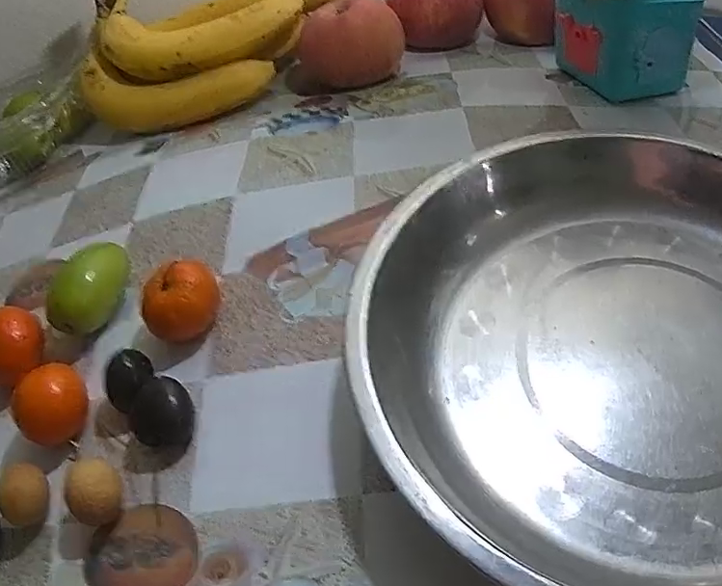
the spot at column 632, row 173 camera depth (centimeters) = 26.6
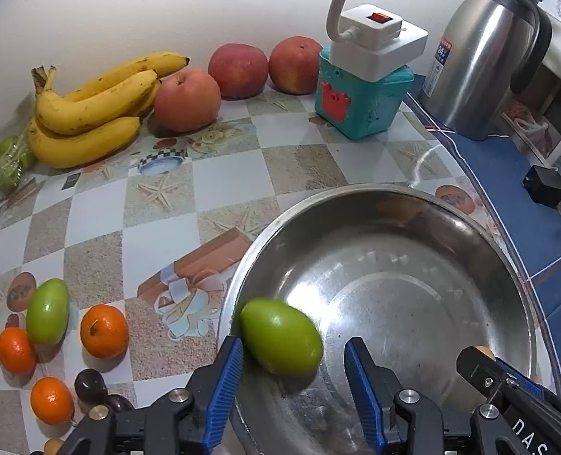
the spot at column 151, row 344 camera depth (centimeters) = 16.5
